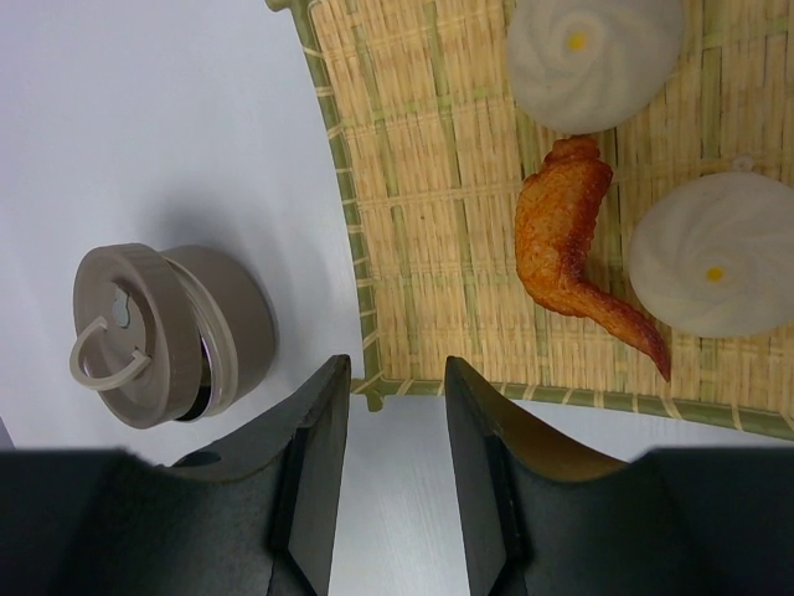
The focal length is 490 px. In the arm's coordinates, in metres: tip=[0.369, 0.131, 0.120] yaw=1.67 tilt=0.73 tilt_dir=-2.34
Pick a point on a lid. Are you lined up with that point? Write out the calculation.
Lid: pixel (137, 353)
Where the gripper would land if lowered straight down: (504, 281)
Offset right in the picture ≈ -0.201 m
Offset up in the picture ≈ -0.055 m
Picture right, in the arm's axes = (cos(yaw), sin(yaw)) = (cos(1.67), sin(1.67)) = (-0.099, 0.995)
Picture up, in the arm's axes = (-sin(yaw), cos(yaw)) = (-0.995, -0.099)
Move = offset right × picture right + offset up × picture up = -0.201 × (-0.099, 0.995) + (-0.055) × (-0.995, -0.099) = (0.075, -0.195) m
Target = tip + move = (0.369, 0.131) + (0.075, -0.195) = (0.444, -0.064) m
Length of the move = √(0.075² + (-0.195)²) = 0.209 m
Lined up (within 0.02 m)? 0.209 ≥ 0.02, so no
